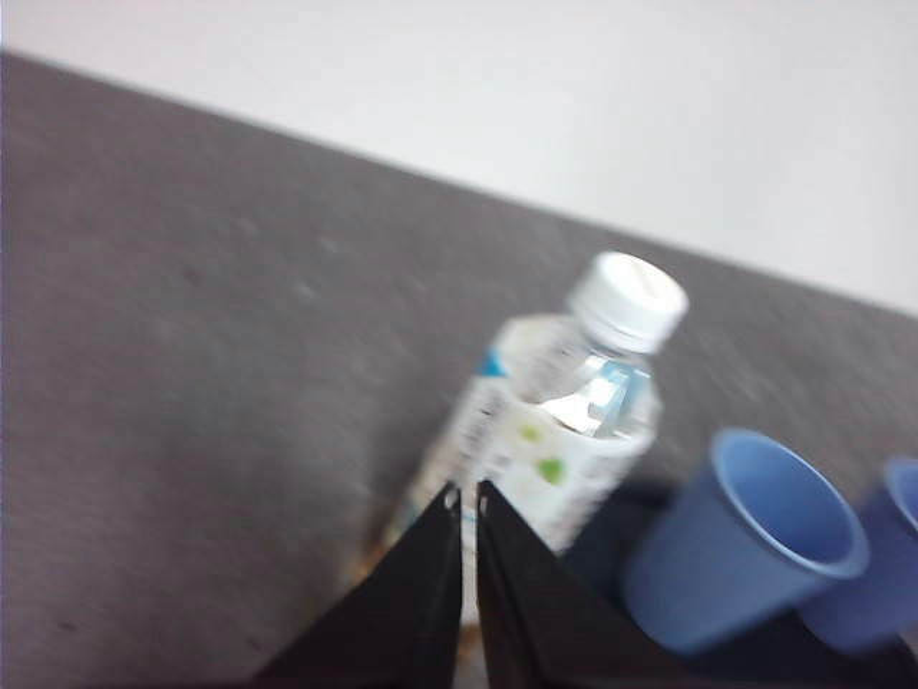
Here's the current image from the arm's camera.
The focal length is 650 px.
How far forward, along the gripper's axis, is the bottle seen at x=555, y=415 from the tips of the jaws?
around 3.0 in
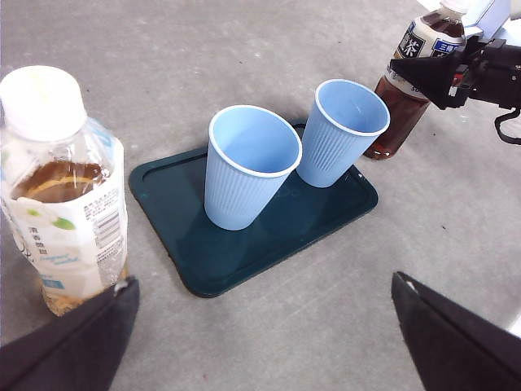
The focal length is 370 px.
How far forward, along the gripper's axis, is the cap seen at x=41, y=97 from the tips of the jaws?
around 2.1 in
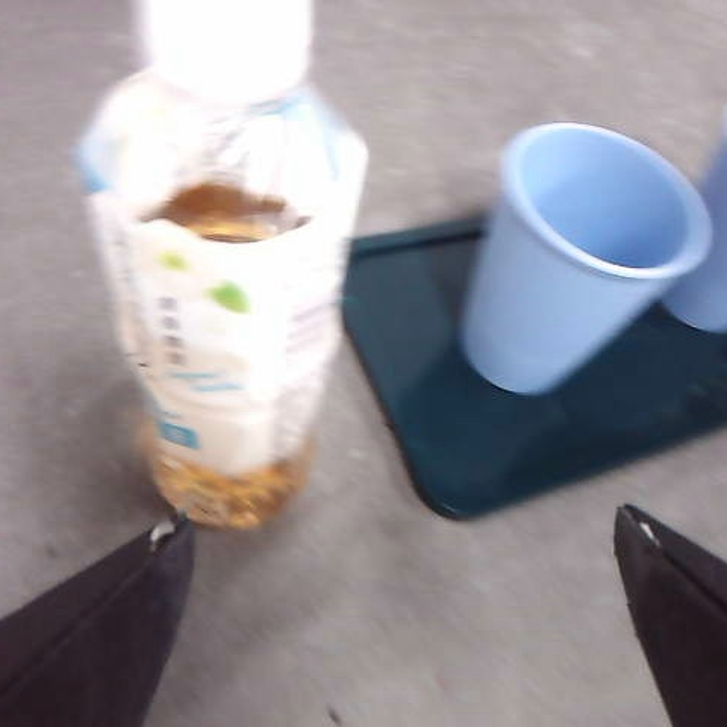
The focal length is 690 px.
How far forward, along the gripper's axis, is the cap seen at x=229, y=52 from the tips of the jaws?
around 1.4 in
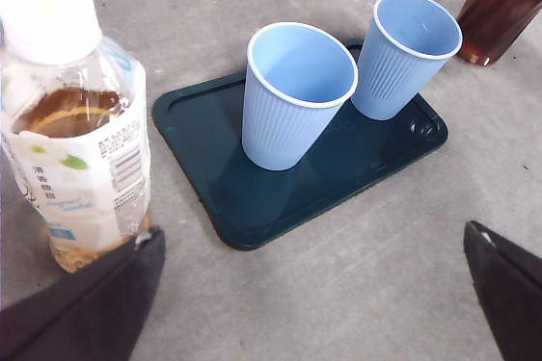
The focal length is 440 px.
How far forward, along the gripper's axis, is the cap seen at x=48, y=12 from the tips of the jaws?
around 2.1 in
